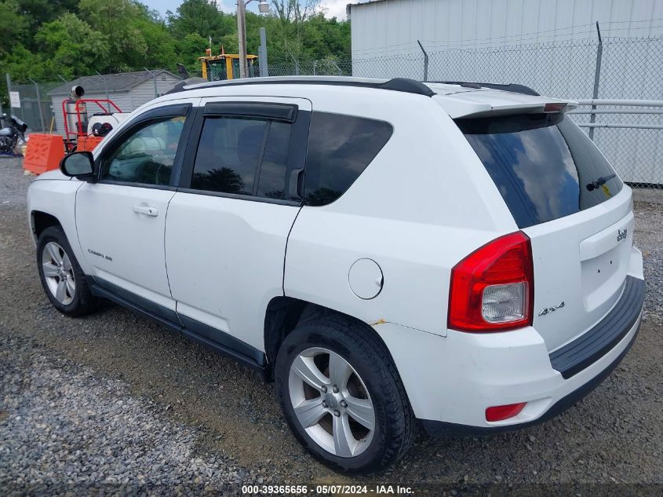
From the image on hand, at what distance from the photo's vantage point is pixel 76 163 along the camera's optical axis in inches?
151

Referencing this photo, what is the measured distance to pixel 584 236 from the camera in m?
2.31

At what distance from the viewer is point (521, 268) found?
207cm

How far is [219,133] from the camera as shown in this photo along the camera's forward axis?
3115mm

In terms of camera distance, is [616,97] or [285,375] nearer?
[285,375]

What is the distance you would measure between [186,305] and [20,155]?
57.4ft

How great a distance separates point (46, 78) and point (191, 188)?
139ft

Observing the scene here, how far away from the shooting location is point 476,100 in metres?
2.31

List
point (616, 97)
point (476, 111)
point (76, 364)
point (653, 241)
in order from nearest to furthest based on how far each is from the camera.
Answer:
point (476, 111) < point (76, 364) < point (653, 241) < point (616, 97)

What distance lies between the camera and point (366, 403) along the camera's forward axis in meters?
2.43

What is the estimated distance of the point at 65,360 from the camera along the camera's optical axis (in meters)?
3.86

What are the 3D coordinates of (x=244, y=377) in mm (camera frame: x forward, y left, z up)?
(3633, 595, -879)

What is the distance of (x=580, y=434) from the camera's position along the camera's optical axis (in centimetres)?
297

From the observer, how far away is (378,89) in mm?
2502

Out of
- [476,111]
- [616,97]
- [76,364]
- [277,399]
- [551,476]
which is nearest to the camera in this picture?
[476,111]

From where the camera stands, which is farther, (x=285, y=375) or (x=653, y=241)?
(x=653, y=241)

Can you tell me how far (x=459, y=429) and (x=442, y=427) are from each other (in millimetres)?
69

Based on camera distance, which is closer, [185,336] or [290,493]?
[290,493]

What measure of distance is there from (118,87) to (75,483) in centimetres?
2704

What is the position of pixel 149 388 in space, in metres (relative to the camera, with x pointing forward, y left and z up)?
(3.49, 1.19, -0.92)

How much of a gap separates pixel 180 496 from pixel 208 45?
66.2 meters

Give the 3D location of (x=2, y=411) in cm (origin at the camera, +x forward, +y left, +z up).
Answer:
(323, 200, -99)

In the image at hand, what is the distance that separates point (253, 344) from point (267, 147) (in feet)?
3.51
